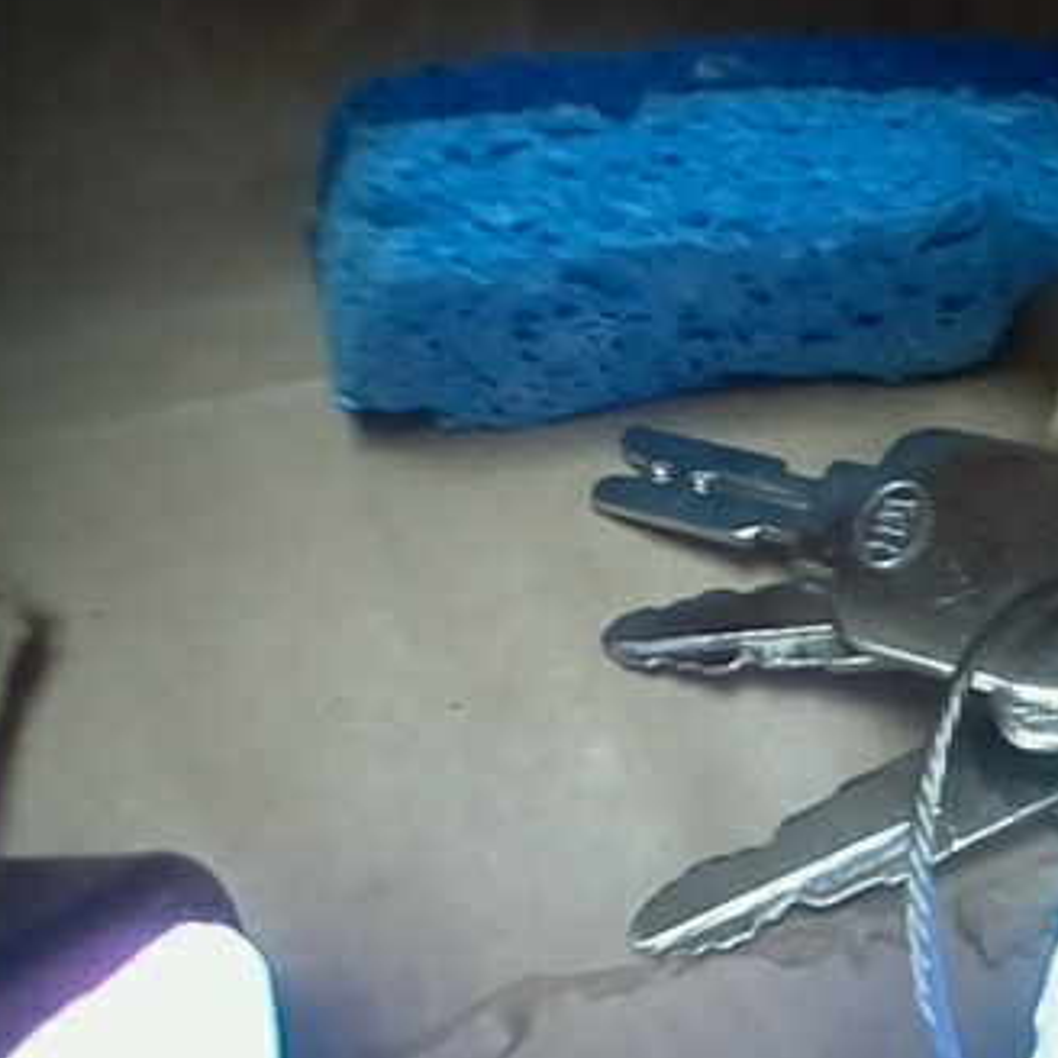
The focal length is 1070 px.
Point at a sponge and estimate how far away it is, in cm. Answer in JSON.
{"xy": [559, 237], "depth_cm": 8.4}
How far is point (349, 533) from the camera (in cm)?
9.8
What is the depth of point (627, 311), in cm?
9.1
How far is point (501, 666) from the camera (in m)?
0.094
